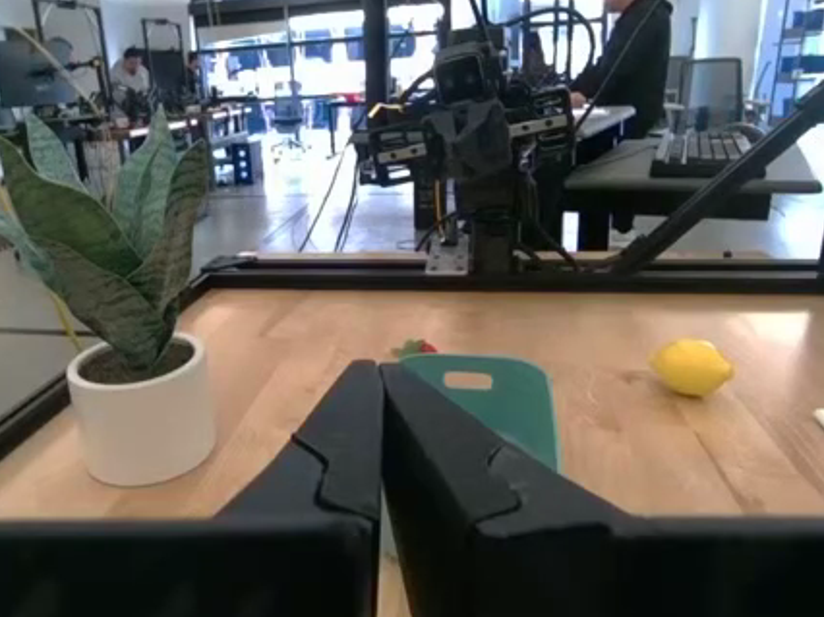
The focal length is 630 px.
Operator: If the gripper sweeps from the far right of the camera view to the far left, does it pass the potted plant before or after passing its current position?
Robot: after
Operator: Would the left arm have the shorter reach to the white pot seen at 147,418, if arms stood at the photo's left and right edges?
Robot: yes
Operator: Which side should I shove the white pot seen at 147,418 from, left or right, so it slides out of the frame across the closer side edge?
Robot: right
